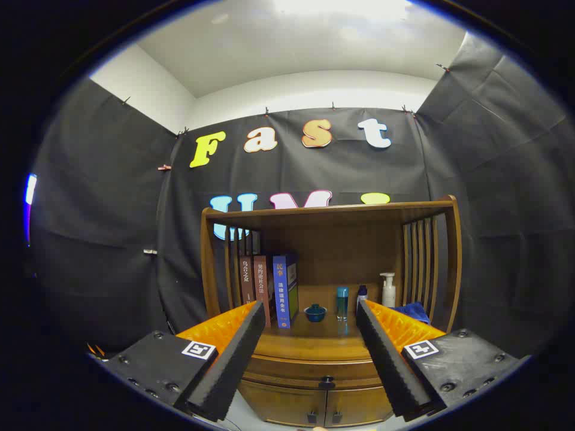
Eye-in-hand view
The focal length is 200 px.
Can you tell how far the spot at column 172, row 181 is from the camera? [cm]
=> It's roughly 123.6 centimetres from the lens.
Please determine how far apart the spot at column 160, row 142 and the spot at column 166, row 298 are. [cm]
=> My estimate is 130.2 centimetres.
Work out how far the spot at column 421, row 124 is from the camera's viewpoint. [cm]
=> Its depth is about 98.4 centimetres.
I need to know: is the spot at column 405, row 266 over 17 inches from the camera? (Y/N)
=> Y
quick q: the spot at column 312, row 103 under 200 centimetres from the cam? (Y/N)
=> Y
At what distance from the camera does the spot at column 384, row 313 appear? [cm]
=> Maybe 10.1 centimetres.
